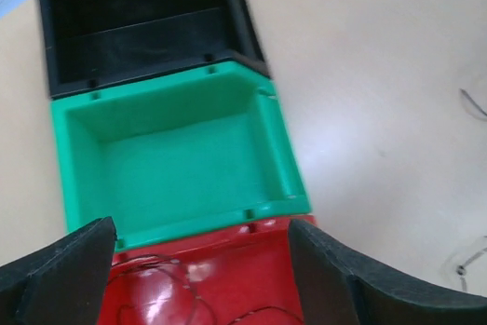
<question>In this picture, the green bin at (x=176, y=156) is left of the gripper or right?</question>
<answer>left</answer>
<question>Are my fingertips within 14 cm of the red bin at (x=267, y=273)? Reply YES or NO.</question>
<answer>NO</answer>
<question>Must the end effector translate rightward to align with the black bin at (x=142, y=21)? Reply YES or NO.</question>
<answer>NO</answer>
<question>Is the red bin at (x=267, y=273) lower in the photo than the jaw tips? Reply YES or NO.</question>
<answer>YES</answer>
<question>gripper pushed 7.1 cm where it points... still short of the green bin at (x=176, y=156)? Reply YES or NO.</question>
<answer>YES</answer>
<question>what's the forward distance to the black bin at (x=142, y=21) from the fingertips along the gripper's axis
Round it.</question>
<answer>28 cm</answer>
